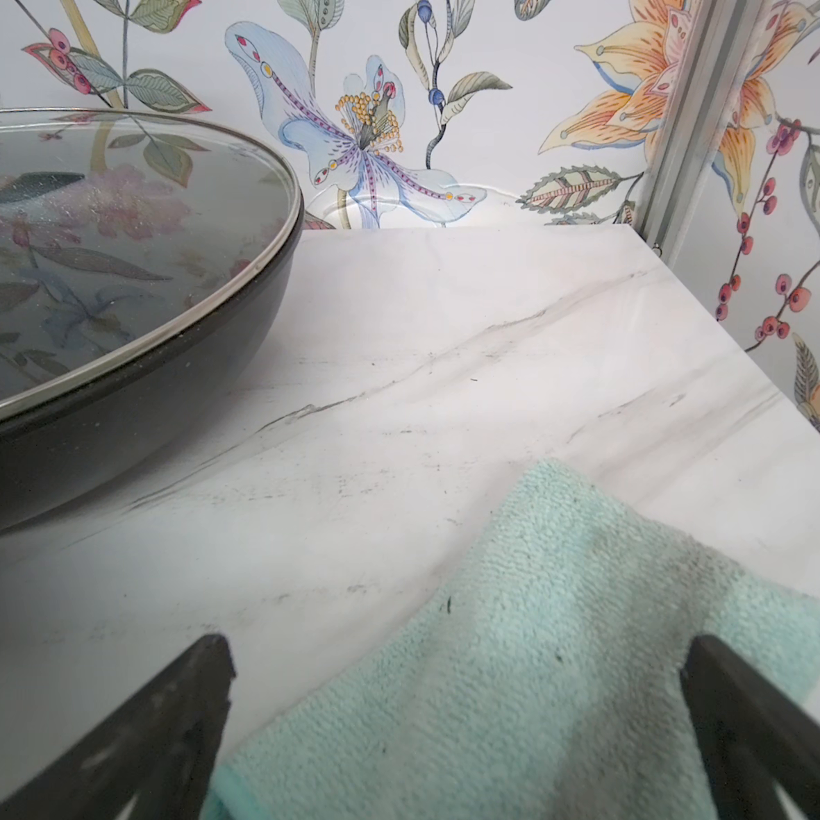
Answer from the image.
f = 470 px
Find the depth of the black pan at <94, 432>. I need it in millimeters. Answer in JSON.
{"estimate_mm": 146}
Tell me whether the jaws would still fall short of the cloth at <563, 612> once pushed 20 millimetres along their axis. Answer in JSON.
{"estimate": true}
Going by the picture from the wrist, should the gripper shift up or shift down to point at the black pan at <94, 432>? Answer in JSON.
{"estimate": "up"}
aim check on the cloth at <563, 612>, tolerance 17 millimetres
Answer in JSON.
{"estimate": false}
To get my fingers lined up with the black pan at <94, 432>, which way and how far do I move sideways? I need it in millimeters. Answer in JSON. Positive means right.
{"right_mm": -115}
